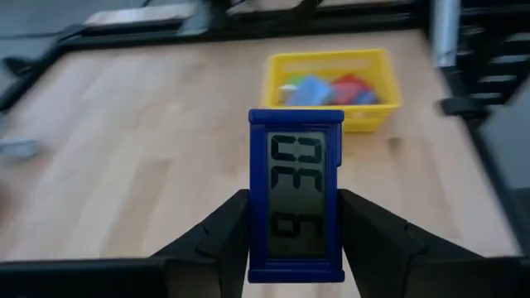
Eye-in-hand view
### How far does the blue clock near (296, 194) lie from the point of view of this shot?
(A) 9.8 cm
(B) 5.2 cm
A

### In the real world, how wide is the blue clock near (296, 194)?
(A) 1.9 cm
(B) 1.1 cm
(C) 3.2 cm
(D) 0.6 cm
C

